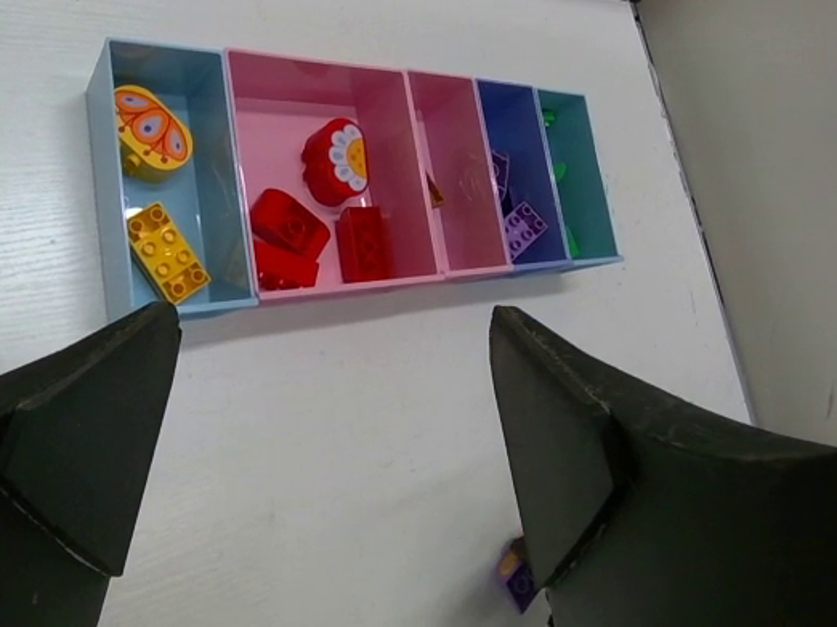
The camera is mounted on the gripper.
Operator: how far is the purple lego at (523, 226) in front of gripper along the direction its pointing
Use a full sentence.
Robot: The along-axis distance from the fingertips to the purple lego at (523, 226) works out to 28.7 cm.
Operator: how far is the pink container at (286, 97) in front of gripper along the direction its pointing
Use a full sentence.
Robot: The along-axis distance from the fingertips to the pink container at (286, 97) works out to 32.9 cm.
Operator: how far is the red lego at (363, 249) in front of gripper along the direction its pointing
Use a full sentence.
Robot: The along-axis distance from the fingertips to the red lego at (363, 249) works out to 23.1 cm.
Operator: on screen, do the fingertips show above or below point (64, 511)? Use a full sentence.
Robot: The fingertips appear above point (64, 511) in the image.
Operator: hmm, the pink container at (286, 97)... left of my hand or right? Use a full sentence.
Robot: Relative to the end effector, the pink container at (286, 97) falls on the left.
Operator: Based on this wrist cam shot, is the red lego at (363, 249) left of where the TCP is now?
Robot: No.
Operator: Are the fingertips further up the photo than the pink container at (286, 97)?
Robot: No.
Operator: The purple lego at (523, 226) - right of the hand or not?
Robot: Yes.
